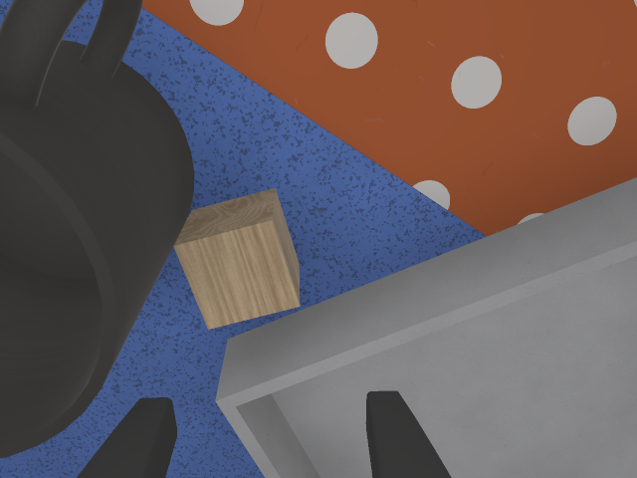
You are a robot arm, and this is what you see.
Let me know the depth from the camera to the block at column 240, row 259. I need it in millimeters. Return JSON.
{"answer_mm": 173}
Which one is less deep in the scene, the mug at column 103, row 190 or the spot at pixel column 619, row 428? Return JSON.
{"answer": "mug at column 103, row 190"}
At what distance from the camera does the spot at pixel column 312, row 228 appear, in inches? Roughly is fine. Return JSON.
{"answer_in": 8}
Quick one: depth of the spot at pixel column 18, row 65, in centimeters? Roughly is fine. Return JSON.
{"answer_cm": 10}
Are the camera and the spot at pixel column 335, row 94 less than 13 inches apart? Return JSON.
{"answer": true}
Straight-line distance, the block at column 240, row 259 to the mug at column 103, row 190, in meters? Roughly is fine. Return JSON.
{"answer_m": 0.06}
